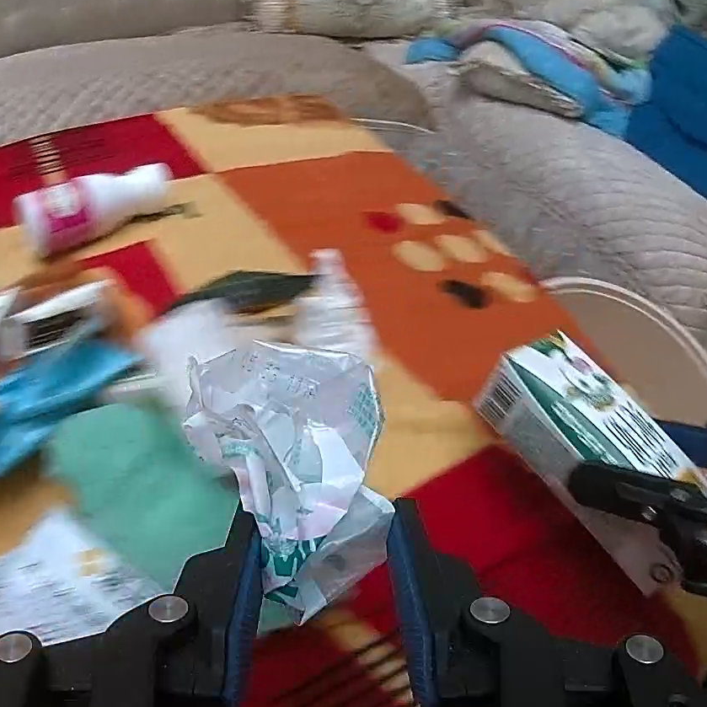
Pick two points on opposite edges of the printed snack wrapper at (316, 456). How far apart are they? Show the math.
Physical size: about 3.9 cm
Edges: (239, 495), (382, 424)
Apparent size = sqrt((382 - 239)^2 + (495 - 424)^2) = 160 px
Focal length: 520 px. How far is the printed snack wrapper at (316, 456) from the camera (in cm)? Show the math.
Distance from the camera = focal length * physical size / apparent size = 520 * 3.9 / 160 = 12.7 cm
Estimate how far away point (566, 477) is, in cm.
18.4
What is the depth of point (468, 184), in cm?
115.2
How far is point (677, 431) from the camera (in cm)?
19.3
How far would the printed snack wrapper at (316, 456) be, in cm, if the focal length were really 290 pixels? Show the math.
Distance from the camera = focal length * physical size / apparent size = 290 * 3.9 / 160 = 7.1 cm
